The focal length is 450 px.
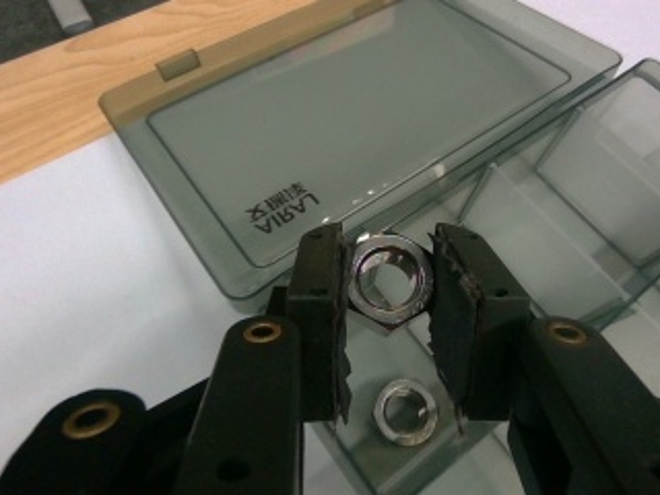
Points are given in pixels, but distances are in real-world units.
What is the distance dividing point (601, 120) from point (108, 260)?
0.753 feet

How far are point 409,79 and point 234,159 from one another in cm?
9.6

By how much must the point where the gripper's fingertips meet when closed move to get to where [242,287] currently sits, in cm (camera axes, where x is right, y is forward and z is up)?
(-4.6, 5.2, -0.7)

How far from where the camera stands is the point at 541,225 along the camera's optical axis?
0.490 feet

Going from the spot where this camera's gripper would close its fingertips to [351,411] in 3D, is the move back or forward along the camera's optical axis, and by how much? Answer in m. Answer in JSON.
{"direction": "forward", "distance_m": 0.044}

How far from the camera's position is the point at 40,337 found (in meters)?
0.169

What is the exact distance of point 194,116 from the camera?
0.210m

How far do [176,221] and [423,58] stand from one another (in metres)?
0.147

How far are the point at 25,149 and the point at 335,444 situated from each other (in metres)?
0.197

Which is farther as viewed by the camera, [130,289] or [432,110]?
[432,110]

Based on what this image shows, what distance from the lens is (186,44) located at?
0.838ft

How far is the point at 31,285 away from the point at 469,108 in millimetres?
203

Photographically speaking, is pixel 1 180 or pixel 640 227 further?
pixel 1 180

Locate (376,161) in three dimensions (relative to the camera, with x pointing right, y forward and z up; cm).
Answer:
(2.1, 19.8, 3.8)

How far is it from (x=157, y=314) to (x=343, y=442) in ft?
0.275

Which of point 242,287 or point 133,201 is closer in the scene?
point 242,287

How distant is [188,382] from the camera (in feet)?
0.531

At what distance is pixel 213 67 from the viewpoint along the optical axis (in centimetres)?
22.4

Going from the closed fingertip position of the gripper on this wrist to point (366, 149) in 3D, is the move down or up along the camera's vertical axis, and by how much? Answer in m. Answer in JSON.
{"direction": "up", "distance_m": 0.052}

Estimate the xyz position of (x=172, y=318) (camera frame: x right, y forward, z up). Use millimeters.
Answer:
(-60, 172, -27)

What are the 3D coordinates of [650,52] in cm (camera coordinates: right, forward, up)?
(18.0, 24.2, 10.9)

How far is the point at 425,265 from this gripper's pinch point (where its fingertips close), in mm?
24

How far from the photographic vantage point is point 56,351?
0.546 ft

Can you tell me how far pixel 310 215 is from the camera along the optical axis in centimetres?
18.2

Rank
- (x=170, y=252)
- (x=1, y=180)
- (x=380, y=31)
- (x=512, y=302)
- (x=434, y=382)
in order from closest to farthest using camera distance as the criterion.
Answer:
1. (x=512, y=302)
2. (x=434, y=382)
3. (x=170, y=252)
4. (x=1, y=180)
5. (x=380, y=31)

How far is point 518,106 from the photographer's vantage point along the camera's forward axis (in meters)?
0.212

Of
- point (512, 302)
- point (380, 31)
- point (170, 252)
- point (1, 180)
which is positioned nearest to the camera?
point (512, 302)
